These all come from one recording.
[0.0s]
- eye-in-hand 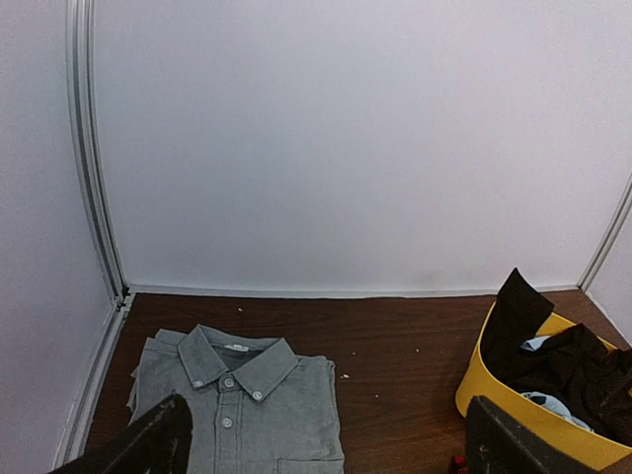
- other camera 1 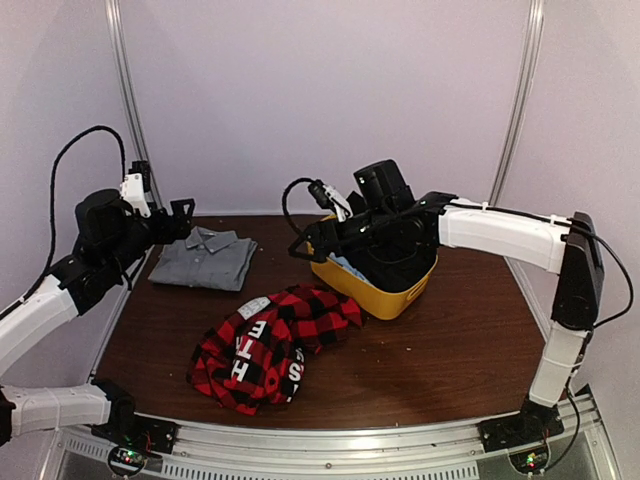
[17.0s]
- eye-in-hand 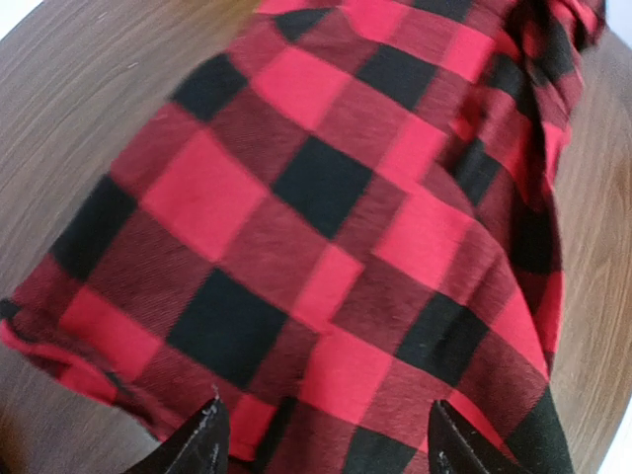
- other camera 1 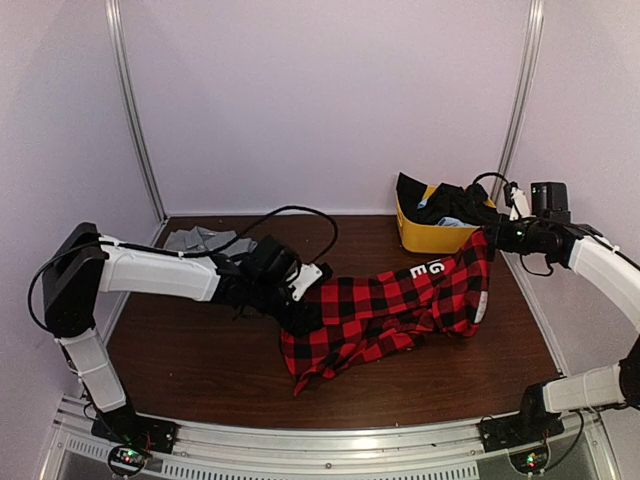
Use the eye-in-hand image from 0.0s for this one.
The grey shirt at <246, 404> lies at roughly 14.4 inches from the camera.
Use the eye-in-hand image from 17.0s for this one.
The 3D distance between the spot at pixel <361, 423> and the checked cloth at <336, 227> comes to 3.8 inches.
